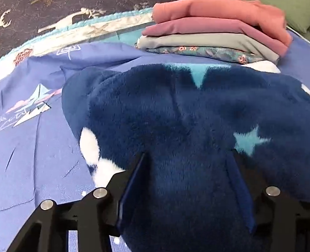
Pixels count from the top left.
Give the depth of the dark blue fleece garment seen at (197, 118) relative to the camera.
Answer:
The photo places the dark blue fleece garment seen at (197, 118) at a depth of 127 millimetres.
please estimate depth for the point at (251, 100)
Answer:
The point at (251, 100) appears at a camera distance of 131 millimetres.
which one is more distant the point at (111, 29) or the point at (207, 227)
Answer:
Between the point at (111, 29) and the point at (207, 227), the one lying at greater depth is the point at (111, 29).
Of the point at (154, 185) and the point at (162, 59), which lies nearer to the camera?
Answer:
Between the point at (154, 185) and the point at (162, 59), the one more in the foreground is the point at (154, 185).
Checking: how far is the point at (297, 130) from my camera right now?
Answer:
The point at (297, 130) has a depth from the camera of 107 millimetres.
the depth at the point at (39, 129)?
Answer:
The z-distance from the camera to the point at (39, 129) is 247 millimetres.
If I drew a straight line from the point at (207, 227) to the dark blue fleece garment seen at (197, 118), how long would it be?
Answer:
In the real scene, the point at (207, 227) and the dark blue fleece garment seen at (197, 118) are separated by 71 millimetres, point to point.
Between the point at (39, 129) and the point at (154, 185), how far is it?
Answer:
The segment joining the point at (154, 185) and the point at (39, 129) has a length of 223 millimetres.
